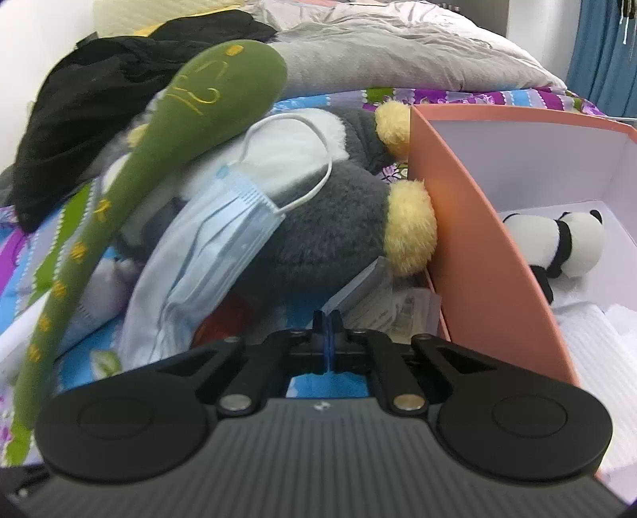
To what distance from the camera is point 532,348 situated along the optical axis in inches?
3.24

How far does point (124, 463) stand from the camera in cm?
3.1

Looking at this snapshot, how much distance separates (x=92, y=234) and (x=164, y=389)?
179mm

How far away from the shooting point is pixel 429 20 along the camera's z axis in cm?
71.6

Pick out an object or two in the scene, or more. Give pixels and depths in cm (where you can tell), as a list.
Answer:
- panda plush [557,243]: 17.3 cm
- orange box [478,255]: 12.2 cm
- grey plush toy [327,239]: 15.3 cm
- clear packet [382,303]

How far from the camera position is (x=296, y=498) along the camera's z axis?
3.3 centimetres

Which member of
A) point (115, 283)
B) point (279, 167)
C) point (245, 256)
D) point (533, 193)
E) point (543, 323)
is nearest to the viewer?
point (543, 323)

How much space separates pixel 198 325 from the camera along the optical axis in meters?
0.177

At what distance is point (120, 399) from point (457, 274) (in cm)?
15.4

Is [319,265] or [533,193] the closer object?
[319,265]

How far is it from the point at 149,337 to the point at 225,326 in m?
0.056

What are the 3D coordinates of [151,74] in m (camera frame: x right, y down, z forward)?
(-0.277, -0.277, 0.357)

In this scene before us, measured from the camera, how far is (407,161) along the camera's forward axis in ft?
0.687

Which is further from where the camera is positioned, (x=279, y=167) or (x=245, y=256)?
(x=279, y=167)

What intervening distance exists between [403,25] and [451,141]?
0.698 meters

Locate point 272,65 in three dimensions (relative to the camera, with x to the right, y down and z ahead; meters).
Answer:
(-0.037, -0.133, 0.186)

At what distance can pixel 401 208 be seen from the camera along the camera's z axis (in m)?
0.159

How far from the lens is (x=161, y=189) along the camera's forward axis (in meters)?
0.193
